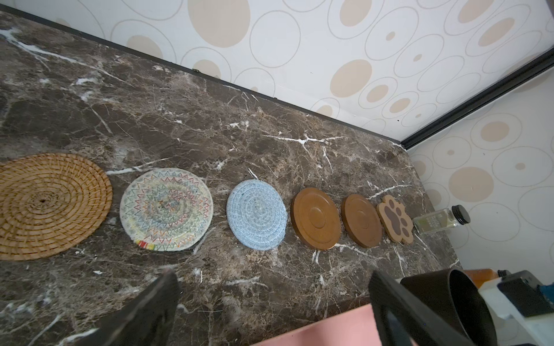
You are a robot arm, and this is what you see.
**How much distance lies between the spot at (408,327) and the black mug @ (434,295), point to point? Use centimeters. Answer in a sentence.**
Between the spot at (408,327) and the black mug @ (434,295), the distance is 26 cm.

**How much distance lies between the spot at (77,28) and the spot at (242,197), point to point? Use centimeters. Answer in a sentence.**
Between the spot at (77,28) and the spot at (242,197), the distance is 38 cm.

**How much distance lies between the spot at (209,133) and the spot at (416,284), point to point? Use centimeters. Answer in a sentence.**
Between the spot at (209,133) and the spot at (416,284), the distance is 39 cm.

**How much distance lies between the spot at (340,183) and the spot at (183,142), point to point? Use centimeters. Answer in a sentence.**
Between the spot at (340,183) and the spot at (183,142), the distance is 34 cm.

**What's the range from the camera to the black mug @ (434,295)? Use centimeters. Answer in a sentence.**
Seen from the camera, the black mug @ (434,295) lies at a depth of 25 cm.

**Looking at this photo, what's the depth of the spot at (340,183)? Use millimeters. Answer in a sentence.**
The estimated depth of the spot at (340,183) from the camera is 451 mm.

